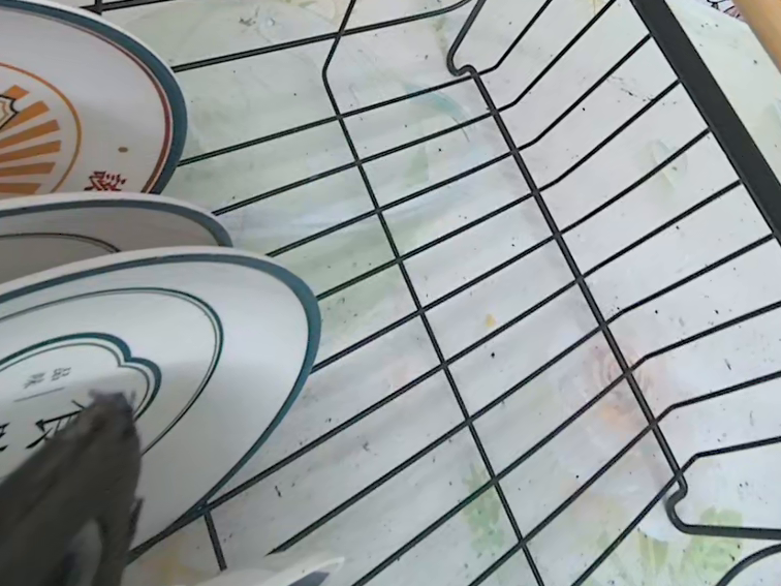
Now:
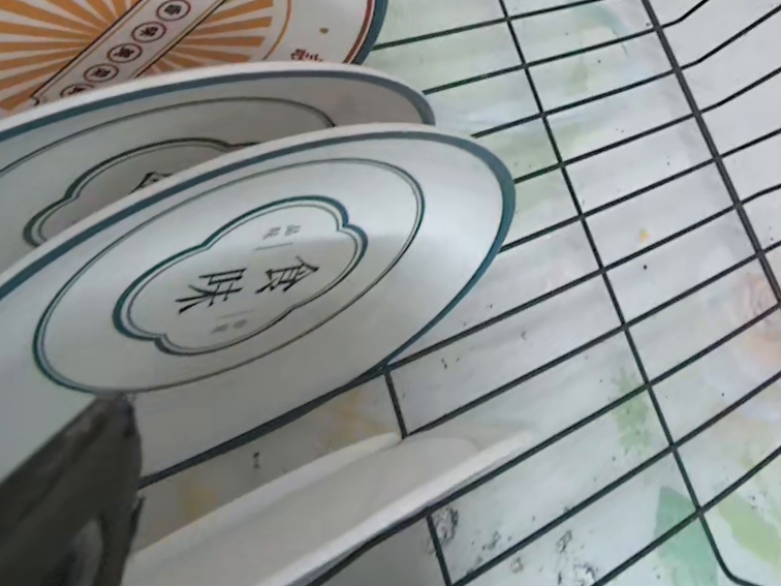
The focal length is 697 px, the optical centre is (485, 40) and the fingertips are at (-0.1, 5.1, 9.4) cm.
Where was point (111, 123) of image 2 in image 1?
out of view
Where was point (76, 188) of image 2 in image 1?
out of view
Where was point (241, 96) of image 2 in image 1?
[0, 234]
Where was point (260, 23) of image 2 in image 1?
[47, 148]
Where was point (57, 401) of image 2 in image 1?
out of view
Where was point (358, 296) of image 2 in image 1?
[162, 433]
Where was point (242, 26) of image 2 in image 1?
[25, 154]
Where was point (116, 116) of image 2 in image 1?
out of view
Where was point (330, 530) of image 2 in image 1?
out of view
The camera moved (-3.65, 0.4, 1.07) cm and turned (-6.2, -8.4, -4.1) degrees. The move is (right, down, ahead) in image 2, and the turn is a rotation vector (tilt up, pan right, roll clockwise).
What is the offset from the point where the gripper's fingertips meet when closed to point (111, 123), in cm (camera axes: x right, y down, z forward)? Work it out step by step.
Same point in image 1: out of view, so can't triangulate
Depth by eye ≈ 17.9 cm
Right of the camera = (x - centre x) · depth / focal length = (111 - 485) · 17.9 / 697 = -9.6 cm
Down from the camera = (y - centre y) · depth / focal length = (123 - 40) · 17.9 / 697 = 2.1 cm
From the fingertips = (right, down, depth) - fingertips = (-9.6, 2.1, 17.9) - (-0.1, 5.1, 9.4) = (-9.5, -3.0, 8.5) cm
Between the fingers? no
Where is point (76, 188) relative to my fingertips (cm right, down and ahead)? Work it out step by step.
Same point in image 1: out of view, so can't triangulate
Depth by eye ≈ 19.8 cm
Right of the camera ≈ -11.6 cm
Down from the camera ≈ 4.0 cm
From the fingertips = (right, down, depth) - fingertips = (-11.6, 4.0, 19.8) - (-0.1, 5.1, 9.4) = (-11.5, -1.1, 10.4) cm
Between the fingers? no
